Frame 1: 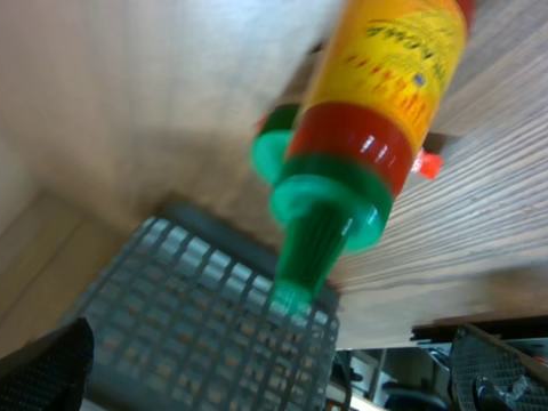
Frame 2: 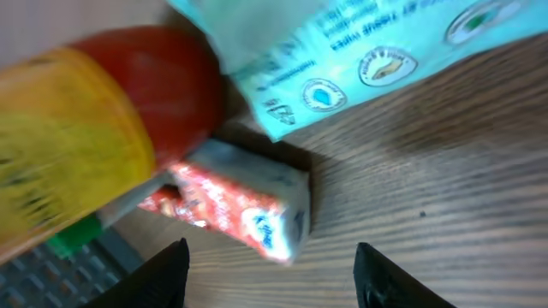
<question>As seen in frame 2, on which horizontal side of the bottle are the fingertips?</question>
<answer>right</answer>
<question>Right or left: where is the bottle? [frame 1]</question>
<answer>right</answer>
